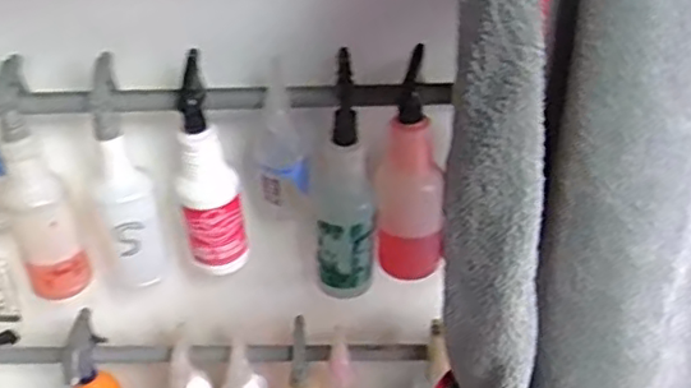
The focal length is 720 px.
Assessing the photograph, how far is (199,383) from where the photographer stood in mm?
1033

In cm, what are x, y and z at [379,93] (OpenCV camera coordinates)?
(3.7, -11.8, 86.5)

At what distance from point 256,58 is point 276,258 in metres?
0.292

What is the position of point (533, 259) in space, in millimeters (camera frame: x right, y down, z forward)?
(128, 46, 505)

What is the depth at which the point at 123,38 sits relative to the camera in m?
1.046

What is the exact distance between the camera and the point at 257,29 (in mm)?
989

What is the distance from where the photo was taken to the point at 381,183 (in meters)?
0.917

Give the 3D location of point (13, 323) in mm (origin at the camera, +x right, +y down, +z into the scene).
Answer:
(-535, 208, 1105)

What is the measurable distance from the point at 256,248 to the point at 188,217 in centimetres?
15.5

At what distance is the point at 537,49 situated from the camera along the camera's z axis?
0.449m

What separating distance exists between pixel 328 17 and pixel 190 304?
0.484m

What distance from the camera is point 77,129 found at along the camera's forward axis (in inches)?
37.25

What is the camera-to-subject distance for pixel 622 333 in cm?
49.9

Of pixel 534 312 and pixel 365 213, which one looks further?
pixel 365 213

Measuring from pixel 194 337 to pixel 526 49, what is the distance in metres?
0.831

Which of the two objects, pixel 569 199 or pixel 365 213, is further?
pixel 365 213

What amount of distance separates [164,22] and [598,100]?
73.8 centimetres

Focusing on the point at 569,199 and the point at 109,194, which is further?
the point at 109,194

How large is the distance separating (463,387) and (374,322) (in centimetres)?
53.5

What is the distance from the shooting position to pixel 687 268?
52.9 centimetres

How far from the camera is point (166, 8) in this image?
101.6 cm
